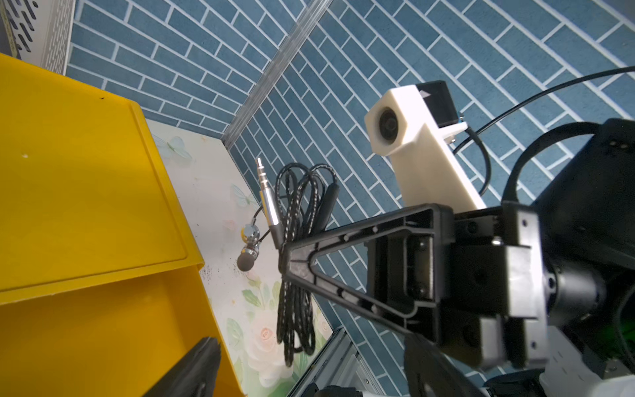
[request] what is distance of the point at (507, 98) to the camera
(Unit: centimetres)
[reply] 45.3 centimetres
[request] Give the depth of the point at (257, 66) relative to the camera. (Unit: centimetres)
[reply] 68.6 centimetres
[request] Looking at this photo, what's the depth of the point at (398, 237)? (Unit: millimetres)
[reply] 124 millimetres
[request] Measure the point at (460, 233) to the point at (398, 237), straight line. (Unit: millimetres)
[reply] 30 millimetres
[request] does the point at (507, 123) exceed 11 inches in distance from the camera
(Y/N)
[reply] Y
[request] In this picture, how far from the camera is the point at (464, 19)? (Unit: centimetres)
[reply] 47.7 centimetres
